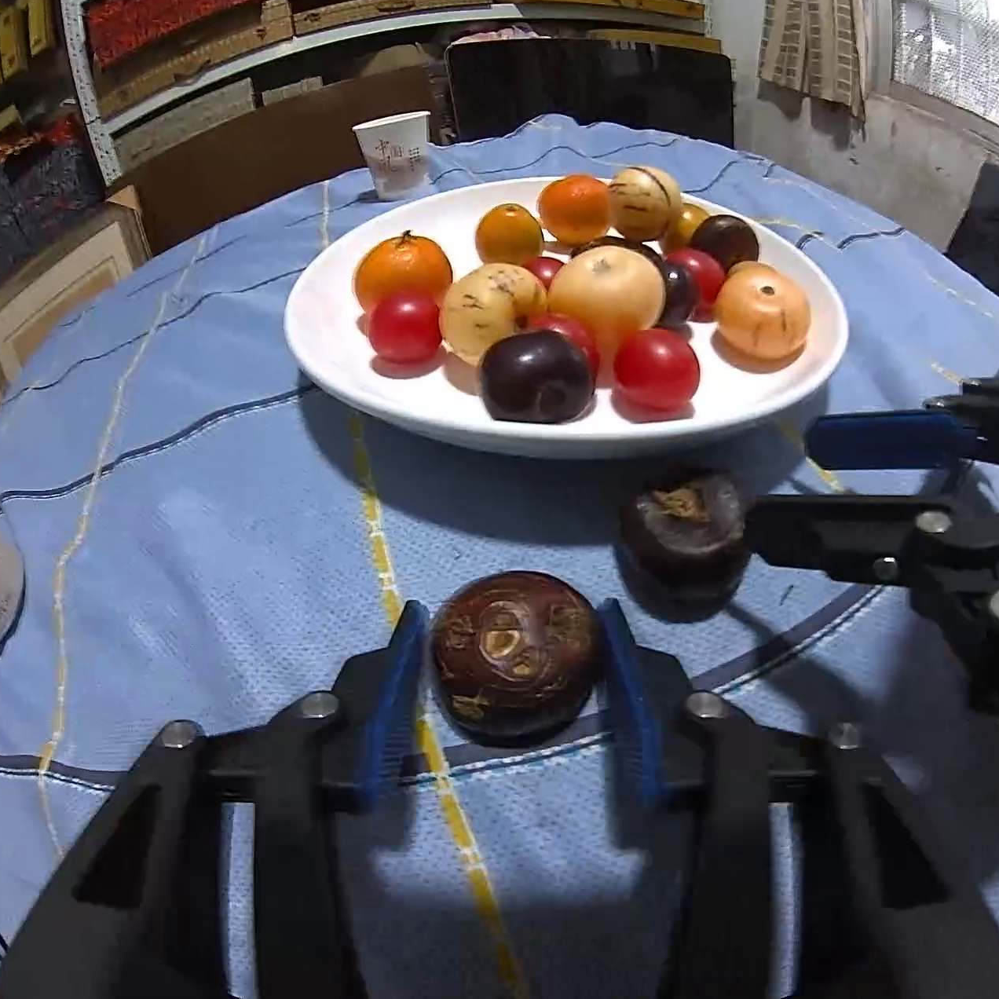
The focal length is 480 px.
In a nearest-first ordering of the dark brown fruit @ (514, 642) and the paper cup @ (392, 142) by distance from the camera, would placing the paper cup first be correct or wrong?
wrong
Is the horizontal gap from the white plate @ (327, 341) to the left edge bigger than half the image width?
no
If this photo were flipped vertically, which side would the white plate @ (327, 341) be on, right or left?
left
